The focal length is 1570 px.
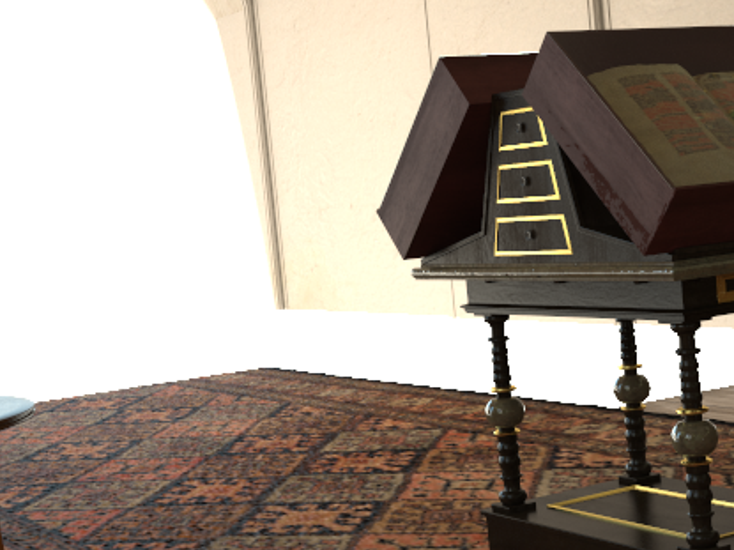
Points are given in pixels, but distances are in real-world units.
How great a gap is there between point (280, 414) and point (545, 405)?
1989mm

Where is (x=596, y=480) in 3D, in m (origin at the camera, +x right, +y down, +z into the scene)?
(1.11, 0.99, 7.46)

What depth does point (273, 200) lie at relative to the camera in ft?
72.2

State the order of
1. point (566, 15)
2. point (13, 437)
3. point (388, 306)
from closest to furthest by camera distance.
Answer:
point (13, 437), point (566, 15), point (388, 306)

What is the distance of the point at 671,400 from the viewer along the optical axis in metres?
9.93

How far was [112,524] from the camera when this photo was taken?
7.67 m

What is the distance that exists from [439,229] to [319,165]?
1465cm

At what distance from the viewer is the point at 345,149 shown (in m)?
20.0

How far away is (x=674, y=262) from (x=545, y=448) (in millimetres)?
3803

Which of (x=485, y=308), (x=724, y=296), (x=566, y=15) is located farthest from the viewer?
(x=566, y=15)

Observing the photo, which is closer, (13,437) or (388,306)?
(13,437)

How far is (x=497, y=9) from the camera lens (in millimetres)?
16399

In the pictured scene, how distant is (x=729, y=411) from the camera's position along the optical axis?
9.26 meters

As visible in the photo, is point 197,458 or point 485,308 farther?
point 197,458

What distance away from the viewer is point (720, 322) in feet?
45.7

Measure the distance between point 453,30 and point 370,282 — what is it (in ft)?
12.7

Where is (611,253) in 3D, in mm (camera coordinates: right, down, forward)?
(803, -70, 5117)

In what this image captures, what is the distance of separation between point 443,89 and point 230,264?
17.8 metres

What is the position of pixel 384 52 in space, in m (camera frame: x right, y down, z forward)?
(0.22, -2.65, 18.80)

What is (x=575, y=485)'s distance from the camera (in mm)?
7405

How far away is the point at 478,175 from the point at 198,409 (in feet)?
20.3

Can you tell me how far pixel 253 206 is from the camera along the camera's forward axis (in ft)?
73.5

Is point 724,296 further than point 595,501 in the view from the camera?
No
